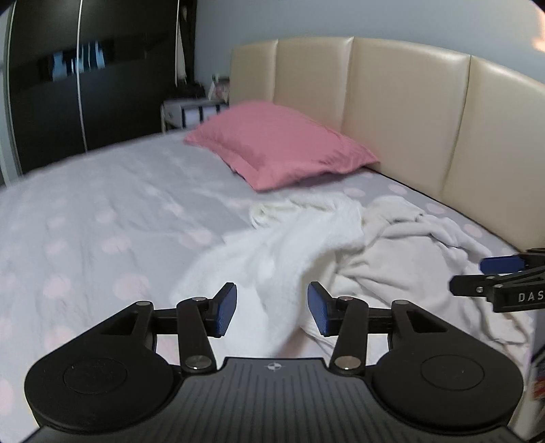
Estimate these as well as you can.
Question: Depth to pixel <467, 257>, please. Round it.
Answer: 33 cm.

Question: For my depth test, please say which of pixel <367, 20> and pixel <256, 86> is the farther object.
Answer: Pixel <256, 86>.

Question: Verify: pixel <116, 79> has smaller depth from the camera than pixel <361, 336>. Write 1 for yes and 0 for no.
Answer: 0

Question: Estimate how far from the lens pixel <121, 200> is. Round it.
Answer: 65 cm.

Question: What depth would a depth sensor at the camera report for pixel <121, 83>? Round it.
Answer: 156 cm.

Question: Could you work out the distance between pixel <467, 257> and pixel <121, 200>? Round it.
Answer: 84 cm.

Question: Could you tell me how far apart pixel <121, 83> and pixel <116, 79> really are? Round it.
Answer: 6 cm.

